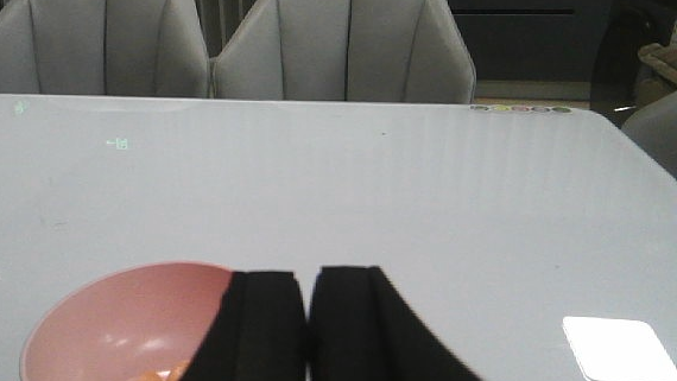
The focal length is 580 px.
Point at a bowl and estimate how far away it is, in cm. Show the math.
Pixel: (139, 321)
Opposite edges: (62, 300), (164, 371)
Size in pixels = sqrt((164 - 62)**2 + (371 - 300)**2) = 124 px
Real size ~ 7.7 cm
Distance from the camera = focal length * real size / size in pixels = 580 * 7.7 / 124 = 36.0 cm
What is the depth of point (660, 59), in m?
1.523
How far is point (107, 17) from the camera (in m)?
1.214
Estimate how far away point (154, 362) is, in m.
0.366
